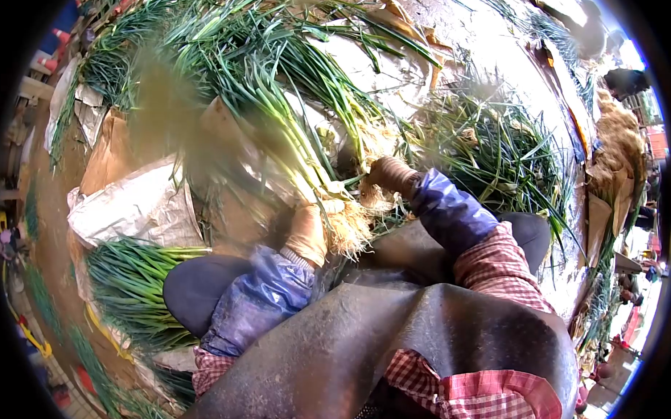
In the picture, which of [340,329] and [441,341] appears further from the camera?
[340,329]

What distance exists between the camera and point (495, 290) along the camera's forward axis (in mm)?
205

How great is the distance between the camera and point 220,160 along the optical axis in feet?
2.192

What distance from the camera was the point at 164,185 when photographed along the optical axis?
23.08 inches

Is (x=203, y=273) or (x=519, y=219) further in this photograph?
(x=519, y=219)

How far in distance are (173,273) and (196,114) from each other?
577 mm

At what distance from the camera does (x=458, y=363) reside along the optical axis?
0.442 feet

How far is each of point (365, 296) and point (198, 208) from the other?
63.9 centimetres

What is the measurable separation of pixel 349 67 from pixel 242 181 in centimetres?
52.2

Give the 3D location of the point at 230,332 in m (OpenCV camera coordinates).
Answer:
(-0.144, 0.169, 0.246)

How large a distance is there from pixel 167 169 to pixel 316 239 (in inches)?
24.29

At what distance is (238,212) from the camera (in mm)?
681

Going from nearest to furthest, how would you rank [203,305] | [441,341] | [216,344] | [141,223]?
[441,341], [216,344], [203,305], [141,223]

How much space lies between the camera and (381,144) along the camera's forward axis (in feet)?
1.899

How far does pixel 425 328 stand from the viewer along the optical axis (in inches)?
6.65

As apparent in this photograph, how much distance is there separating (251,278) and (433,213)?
0.333m

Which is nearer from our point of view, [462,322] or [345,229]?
[462,322]

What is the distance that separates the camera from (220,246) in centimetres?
67.6

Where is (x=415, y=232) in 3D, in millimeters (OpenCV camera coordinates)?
(209, 61, 553)

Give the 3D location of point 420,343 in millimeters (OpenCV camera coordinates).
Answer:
(69, 108, 147)

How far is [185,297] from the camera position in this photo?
0.288 m

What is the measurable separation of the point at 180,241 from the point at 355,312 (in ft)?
2.341

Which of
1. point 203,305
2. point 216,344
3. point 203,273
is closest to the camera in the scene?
point 216,344
